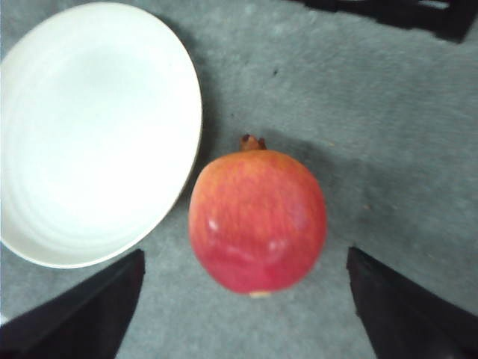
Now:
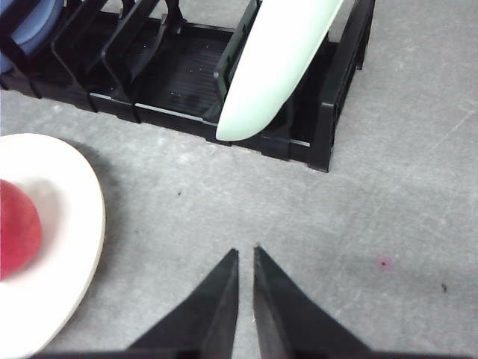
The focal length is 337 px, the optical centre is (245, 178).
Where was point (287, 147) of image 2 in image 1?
[412, 12]
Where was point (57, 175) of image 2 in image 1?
[139, 53]
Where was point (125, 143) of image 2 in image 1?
[207, 12]
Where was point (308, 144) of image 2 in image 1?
[447, 5]
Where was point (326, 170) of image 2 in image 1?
[459, 41]
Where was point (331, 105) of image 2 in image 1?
out of view
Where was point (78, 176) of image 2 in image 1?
[164, 53]
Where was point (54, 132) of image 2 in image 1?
[126, 2]
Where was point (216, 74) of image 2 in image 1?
out of view
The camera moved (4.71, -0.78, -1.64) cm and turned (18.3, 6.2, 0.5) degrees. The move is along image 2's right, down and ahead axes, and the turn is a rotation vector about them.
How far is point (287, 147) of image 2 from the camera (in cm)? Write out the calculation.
Same point in image 1: (412, 12)
Lens distortion: small
With the camera's turn undone = (412, 12) rotated by (-18.3, -6.2, -0.5) degrees = (355, 134)
Parallax in x = 355 - 287 = 68 px
Pixels from centre = 355 - 245 = 110 px
Depth = (focal length * move right - pixels from centre * move ahead) / parallax = (337 * 4.71 - 110 * (-1.64)) / 68 = (1587.27 - (-180.4)) / 68 = 1767.67 / 68 = 26.0 cm
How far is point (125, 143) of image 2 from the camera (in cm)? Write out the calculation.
Same point in image 1: (207, 12)
Lens distortion: small
With the camera's turn undone = (207, 12) rotated by (-18.3, -6.2, -0.5) degrees = (174, 130)
Parallax in x = 174 - 125 = 49 px
Pixels from centre = 174 - 245 = -71 px
Depth = (focal length * move right - pixels from centre * move ahead) / parallax = (337 * 4.71 - (-71) * (-1.64)) / 49 = (1587.27 - 116.44) / 49 = 1470.83 / 49 = 30.0 cm
